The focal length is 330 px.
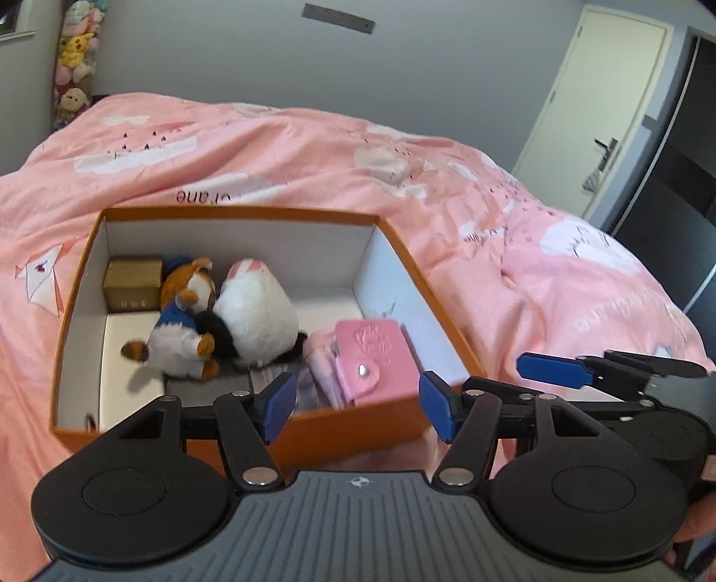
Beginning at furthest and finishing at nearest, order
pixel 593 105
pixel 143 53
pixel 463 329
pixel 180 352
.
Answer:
pixel 593 105, pixel 143 53, pixel 463 329, pixel 180 352

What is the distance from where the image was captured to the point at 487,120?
2030mm

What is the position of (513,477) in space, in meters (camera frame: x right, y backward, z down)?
(0.031, -0.056, 0.036)

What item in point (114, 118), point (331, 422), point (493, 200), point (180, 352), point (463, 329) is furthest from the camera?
point (493, 200)

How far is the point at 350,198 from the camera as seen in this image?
50.5cm

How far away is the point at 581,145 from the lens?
67.76 inches

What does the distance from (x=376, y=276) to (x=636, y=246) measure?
2.04 meters

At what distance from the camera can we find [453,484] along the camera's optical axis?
5.8 centimetres

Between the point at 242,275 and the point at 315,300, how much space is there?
0.376 feet

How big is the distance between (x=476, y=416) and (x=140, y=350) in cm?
22.8

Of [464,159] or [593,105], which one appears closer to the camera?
[464,159]

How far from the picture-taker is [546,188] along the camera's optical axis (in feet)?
6.78

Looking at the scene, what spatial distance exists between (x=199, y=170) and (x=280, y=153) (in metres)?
0.14

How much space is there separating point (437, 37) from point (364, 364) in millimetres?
2161

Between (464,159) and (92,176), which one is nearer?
(92,176)

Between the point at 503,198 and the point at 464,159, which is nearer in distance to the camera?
the point at 503,198

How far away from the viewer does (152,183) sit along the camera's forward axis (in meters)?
0.38

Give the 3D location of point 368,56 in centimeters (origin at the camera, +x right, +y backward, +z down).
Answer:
(5.1, -158.6, -142.7)

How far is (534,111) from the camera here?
200.7 centimetres

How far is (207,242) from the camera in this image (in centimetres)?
30.0

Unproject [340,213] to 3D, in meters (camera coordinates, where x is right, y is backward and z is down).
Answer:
(-0.020, -0.340, -0.090)

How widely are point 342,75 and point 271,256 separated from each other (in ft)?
5.95

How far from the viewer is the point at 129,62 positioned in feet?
3.83
